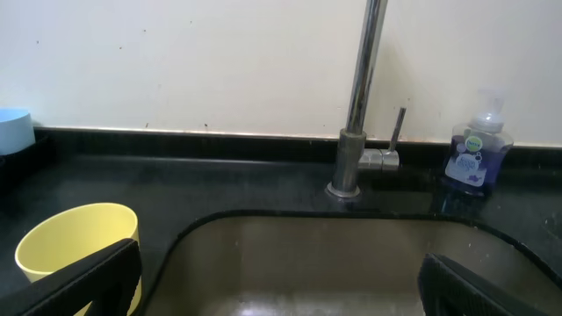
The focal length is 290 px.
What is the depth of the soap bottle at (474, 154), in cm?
34.3
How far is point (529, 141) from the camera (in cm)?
43.6
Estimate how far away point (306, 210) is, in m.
0.33
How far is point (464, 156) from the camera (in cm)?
35.5
